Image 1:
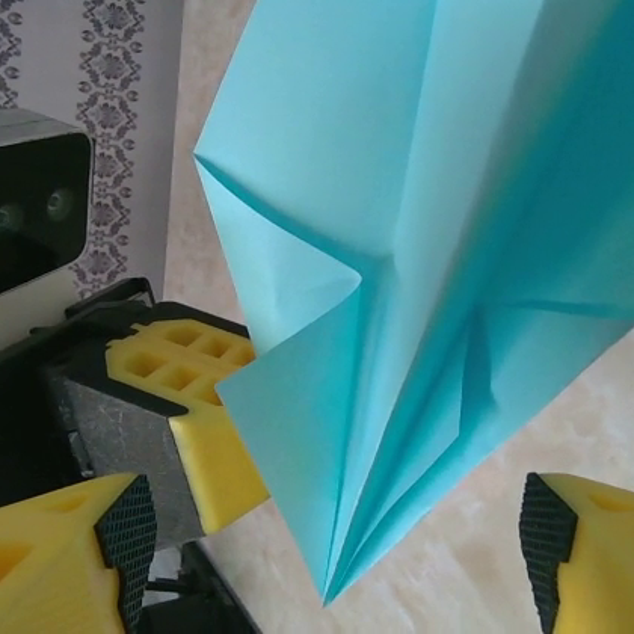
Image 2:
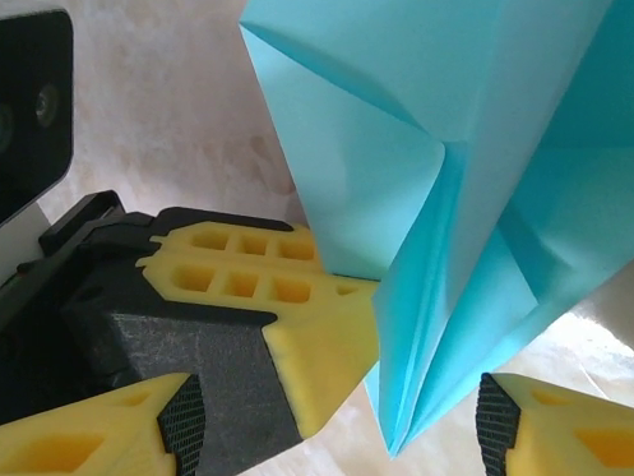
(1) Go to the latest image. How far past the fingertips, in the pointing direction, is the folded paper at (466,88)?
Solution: For the fingertips to be even with the folded paper at (466,88), the arm must advance 3.6 cm.
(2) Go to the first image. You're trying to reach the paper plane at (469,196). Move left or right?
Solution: The lateral correction needed for the paper plane at (469,196) is to the right.
